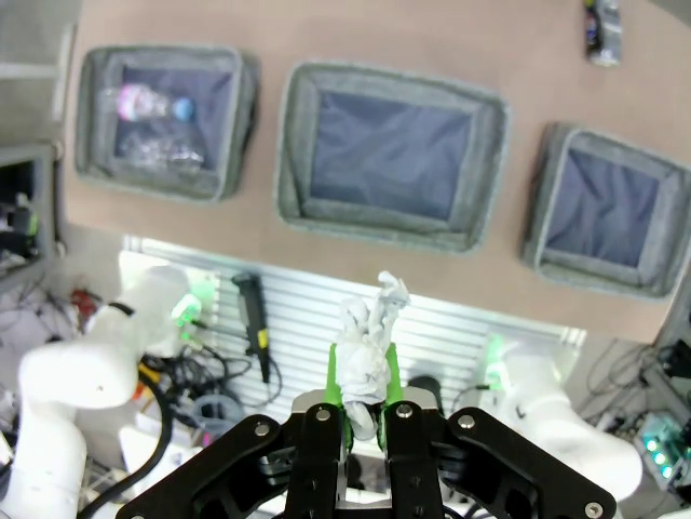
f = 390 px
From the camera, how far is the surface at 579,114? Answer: 491 mm
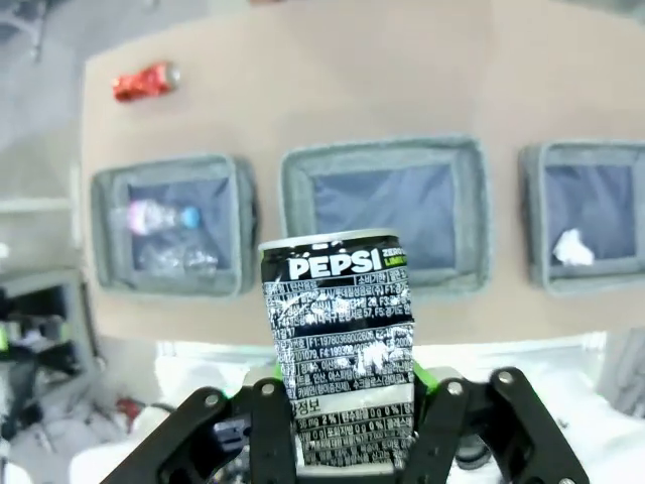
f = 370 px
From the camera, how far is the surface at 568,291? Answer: 445 mm
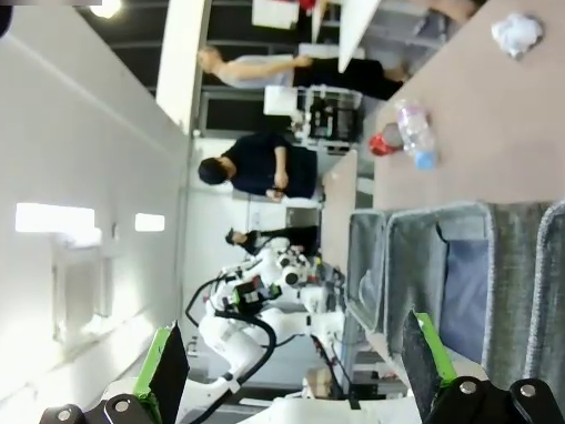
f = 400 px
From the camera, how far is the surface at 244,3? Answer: 6145 mm
